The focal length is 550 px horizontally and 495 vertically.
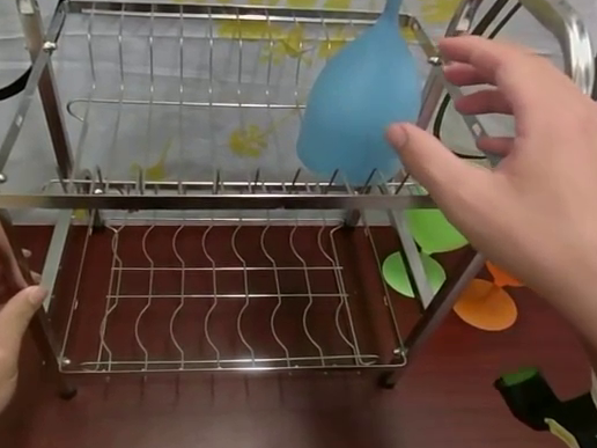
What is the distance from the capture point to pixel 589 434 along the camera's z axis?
0.889 feet

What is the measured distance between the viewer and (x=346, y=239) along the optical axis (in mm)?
687

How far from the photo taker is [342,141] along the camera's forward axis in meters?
0.38

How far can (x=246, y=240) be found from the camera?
0.63 metres

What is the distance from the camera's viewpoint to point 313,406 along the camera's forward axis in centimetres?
54.1

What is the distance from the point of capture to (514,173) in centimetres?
23.1

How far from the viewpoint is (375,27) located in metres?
0.34

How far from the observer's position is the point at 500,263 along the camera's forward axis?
23.7 centimetres

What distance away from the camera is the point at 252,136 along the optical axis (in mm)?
573
